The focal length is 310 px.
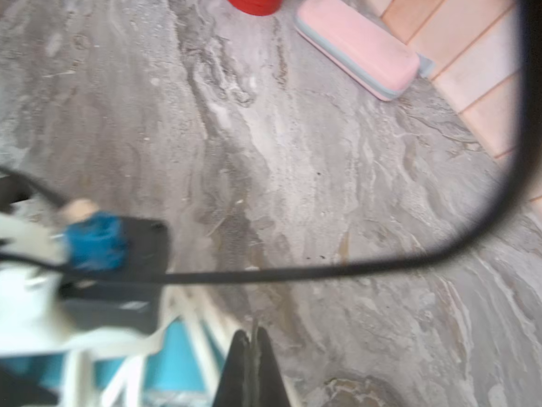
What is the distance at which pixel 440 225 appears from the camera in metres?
0.371

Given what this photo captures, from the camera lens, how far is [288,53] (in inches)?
15.82

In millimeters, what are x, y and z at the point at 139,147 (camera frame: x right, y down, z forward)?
(-131, -52, 298)

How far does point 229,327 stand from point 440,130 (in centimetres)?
38.9

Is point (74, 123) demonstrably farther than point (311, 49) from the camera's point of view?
No

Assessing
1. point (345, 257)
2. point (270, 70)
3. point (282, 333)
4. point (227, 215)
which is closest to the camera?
point (282, 333)

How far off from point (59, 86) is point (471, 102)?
0.543 m

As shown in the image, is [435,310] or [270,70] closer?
[435,310]

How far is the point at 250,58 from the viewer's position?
379 millimetres

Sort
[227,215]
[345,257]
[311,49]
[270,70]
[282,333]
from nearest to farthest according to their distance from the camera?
1. [282,333]
2. [227,215]
3. [345,257]
4. [270,70]
5. [311,49]

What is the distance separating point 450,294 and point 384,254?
0.077 meters

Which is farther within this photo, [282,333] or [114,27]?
[114,27]

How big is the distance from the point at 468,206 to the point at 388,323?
0.182 meters

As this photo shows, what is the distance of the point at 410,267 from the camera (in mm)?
339

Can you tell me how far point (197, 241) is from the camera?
0.931 ft

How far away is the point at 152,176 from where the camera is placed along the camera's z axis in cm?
29.2

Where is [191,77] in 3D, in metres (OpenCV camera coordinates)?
(-0.093, -0.137, 0.344)

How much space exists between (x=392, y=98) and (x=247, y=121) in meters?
0.196

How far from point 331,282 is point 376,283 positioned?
0.048 meters

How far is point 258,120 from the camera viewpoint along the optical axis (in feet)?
1.147

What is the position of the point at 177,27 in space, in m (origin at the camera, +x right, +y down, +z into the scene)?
(-0.118, -0.205, 0.364)

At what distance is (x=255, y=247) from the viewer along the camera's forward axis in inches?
11.74

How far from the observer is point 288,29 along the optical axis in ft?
1.371
